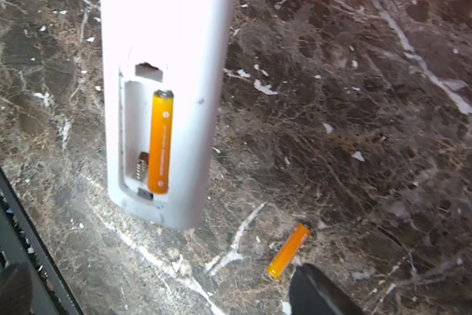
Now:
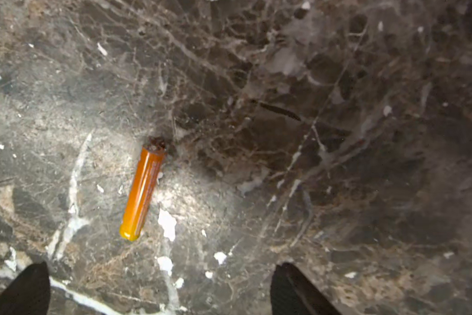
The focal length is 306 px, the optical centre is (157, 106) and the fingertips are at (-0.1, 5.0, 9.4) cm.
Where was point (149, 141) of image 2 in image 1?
[300, 222]
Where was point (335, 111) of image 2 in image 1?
[425, 249]
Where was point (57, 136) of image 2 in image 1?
[241, 197]
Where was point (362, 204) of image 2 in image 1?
out of view
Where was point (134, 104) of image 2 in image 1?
[297, 197]
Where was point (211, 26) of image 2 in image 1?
[356, 173]
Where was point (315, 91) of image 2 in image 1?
[414, 232]
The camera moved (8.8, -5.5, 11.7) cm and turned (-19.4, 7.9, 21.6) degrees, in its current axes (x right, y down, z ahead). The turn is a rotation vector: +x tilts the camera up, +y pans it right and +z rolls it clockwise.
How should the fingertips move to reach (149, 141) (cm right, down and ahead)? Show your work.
Match in image 1: (300, 222)
Lens distortion: small
Without the rotation = (300, 222) rotated by (19.4, -7.9, -21.6) degrees = (258, 66)
Parallax in x = 258 - 149 = 109 px
Pixels from centre = 258 - 157 = 101 px
Depth = (focal length · move right - pixels from centre · move ahead) / parallax = (306 · 8.8 - 101 · 11.7) / 109 = (2692.8 - 1181.7) / 109 = 1511.1 / 109 = 13.9 cm
Right of the camera = (x - centre x) · depth / focal length = (149 - 157) · 13.9 / 306 = -0.4 cm
Down from the camera = (y - centre y) · depth / focal length = (141 - 106) · 13.9 / 306 = 1.6 cm
Offset = (right, down, depth) - fingertips = (-0.4, 1.6, 13.9) - (-0.1, 5.0, 9.4) = (-0.3, -3.4, 4.5) cm
Between the fingers? no
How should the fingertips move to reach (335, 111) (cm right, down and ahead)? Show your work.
Match in image 1: (425, 249)
Lens distortion: small, but non-square pixels can throw off triangulation
Depth ≈ 12.4 cm
Right of the camera = (x - centre x) · depth / focal length = (335 - 157) · 12.4 / 306 = 7.2 cm
Down from the camera = (y - centre y) · depth / focal length = (111 - 106) · 12.4 / 306 = 0.2 cm
Offset = (right, down, depth) - fingertips = (7.2, 0.2, 12.4) - (-0.1, 5.0, 9.4) = (7.3, -4.8, 3.0) cm
Between the fingers? no
